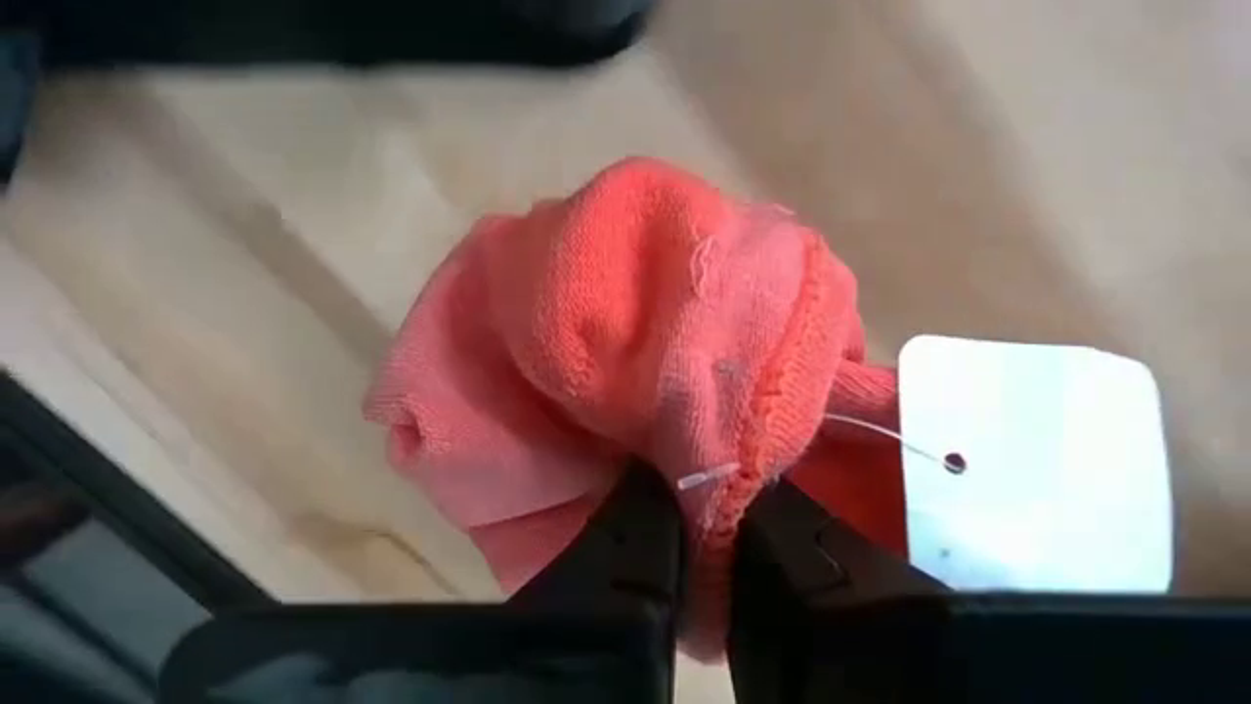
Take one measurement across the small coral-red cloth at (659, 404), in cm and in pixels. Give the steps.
Physical size ≈ 7.6 cm
Edge pixels: (452, 521), (855, 296)
Size in the image = √((855 - 452)² + (521 - 296)²) = 462 px
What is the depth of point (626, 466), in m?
0.100
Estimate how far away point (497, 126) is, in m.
0.132
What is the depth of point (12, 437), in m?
0.173
